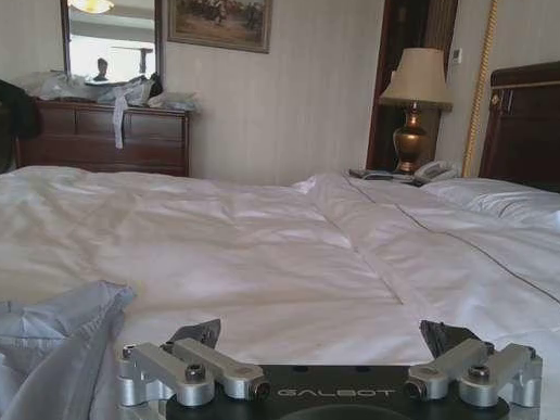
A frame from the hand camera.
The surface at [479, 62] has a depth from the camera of 230.5 centimeters.
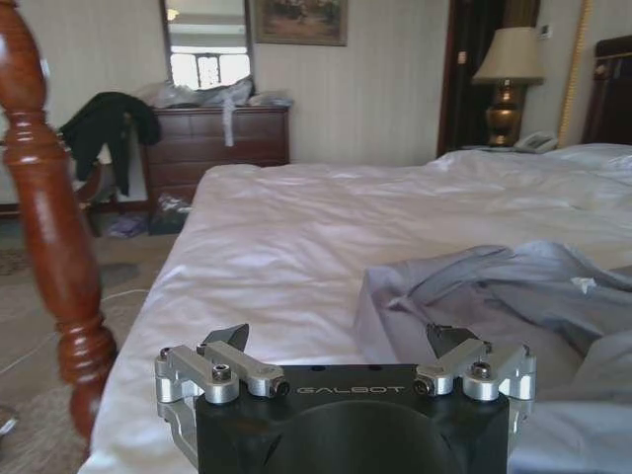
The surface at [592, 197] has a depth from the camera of 103.8 centimeters.
